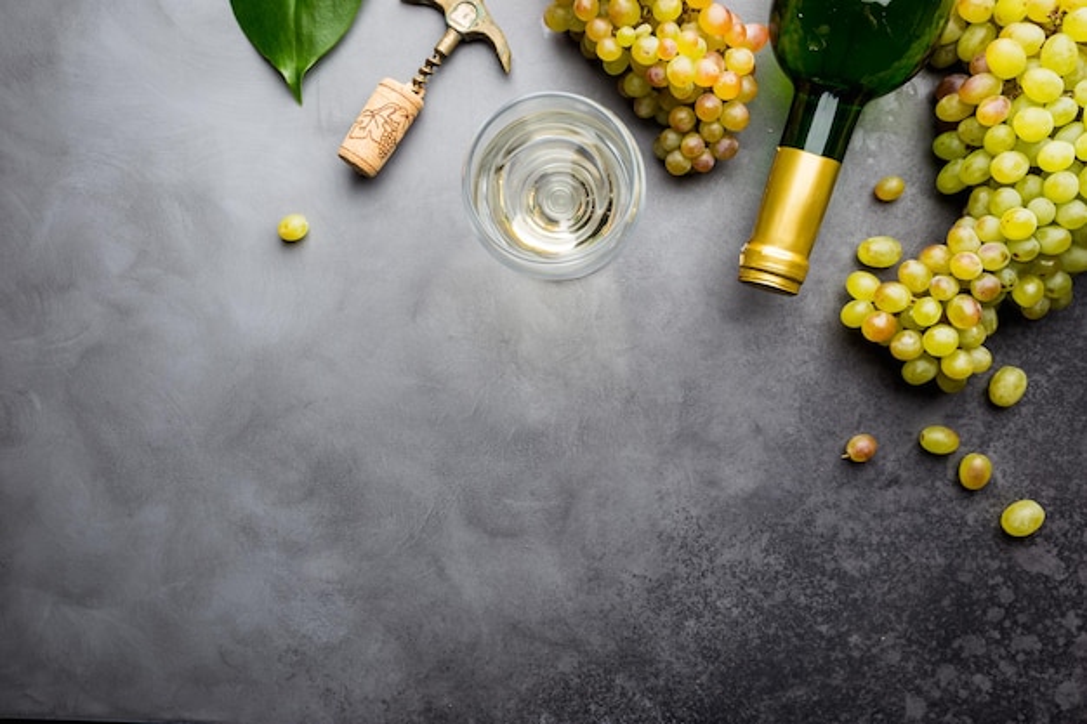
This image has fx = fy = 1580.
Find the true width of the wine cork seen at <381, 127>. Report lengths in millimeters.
22 millimeters
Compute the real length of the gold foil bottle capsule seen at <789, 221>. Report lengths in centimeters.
5.9 centimeters
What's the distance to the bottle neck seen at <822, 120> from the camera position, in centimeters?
68.2 centimeters
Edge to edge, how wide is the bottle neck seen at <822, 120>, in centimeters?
3.6 centimeters
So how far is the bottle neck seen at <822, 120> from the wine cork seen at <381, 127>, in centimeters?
20.3 centimeters
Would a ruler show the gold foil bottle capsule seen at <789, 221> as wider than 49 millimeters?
No
